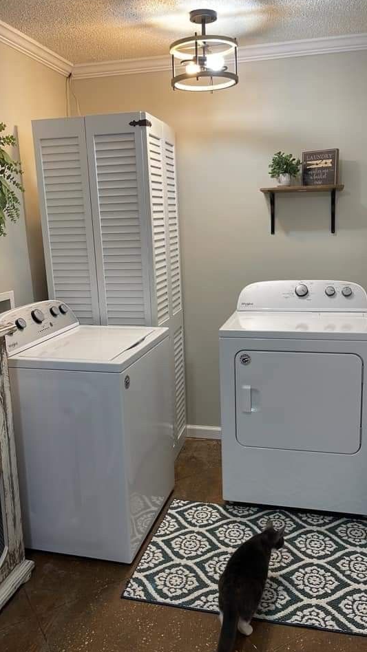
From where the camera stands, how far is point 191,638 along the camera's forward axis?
5.84 feet

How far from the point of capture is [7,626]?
1.85 m

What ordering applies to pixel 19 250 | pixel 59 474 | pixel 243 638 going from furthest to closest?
pixel 19 250
pixel 59 474
pixel 243 638

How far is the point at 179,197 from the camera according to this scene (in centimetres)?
312

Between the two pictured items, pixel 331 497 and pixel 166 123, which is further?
pixel 166 123

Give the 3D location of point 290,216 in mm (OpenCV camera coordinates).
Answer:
(615, -625, 2978)

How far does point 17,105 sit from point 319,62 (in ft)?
5.26

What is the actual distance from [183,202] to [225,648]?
232cm

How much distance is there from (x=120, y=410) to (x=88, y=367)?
0.21m

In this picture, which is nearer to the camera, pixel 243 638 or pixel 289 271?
pixel 243 638

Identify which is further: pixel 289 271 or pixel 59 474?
pixel 289 271

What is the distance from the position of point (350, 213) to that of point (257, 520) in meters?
1.71

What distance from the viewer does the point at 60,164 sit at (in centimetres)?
262

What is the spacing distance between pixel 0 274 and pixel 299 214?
1.66 metres

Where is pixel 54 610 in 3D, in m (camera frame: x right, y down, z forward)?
(-0.48, 1.05, 1.92)

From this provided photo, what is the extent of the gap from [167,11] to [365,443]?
6.89ft

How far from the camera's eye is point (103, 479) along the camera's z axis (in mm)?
2088

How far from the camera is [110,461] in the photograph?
2064mm

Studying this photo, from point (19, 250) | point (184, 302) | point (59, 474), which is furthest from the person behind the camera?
point (184, 302)

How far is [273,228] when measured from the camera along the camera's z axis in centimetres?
301

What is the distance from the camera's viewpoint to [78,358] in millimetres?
2085

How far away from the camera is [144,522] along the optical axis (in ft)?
7.54

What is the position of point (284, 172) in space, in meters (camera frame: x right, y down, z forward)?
(0.54, -0.83, 2.81)
